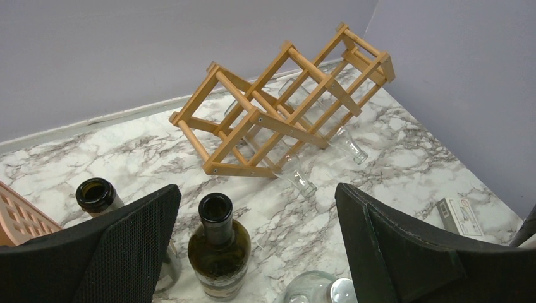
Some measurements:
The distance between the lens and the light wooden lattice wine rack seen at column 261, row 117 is 15 in.
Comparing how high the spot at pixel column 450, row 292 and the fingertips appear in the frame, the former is lower.
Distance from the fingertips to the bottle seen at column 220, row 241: 6 in.
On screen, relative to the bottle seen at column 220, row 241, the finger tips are higher.
